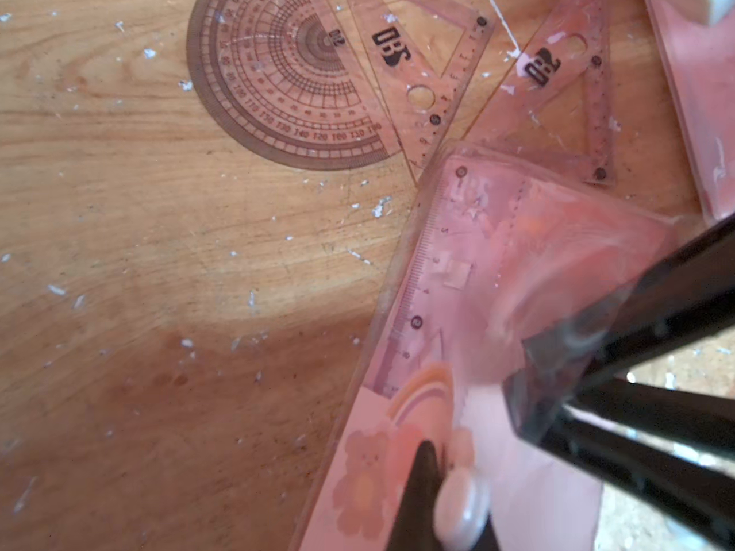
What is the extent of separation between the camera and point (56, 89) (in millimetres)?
150

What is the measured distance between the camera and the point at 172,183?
0.14m

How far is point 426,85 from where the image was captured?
0.476ft

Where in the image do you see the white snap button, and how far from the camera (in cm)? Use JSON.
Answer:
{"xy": [459, 511], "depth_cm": 7.3}

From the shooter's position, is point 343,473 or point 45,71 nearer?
point 343,473

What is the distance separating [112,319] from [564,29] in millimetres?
196

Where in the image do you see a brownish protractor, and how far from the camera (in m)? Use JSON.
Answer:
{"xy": [276, 64], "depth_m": 0.149}

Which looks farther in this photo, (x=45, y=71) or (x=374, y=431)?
(x=45, y=71)

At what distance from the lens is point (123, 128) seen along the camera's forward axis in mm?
147

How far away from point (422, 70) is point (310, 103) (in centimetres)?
4.5

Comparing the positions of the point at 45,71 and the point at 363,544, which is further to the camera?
the point at 45,71

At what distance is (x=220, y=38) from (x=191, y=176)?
2.04 inches

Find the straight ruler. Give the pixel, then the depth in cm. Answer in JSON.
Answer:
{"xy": [424, 289], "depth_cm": 13.3}

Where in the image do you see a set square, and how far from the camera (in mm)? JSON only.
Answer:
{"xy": [414, 57], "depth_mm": 147}

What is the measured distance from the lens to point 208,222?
141mm

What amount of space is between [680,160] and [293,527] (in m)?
0.19

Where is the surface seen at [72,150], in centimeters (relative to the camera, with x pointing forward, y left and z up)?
(14.6, 9.6, 4.0)

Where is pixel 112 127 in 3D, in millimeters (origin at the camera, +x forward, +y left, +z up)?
(147, 84, 48)

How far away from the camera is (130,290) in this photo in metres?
0.14

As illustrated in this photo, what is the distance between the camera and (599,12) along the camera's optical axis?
0.483 ft

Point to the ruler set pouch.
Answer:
[515, 277]

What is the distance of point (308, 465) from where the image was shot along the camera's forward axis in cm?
12.7
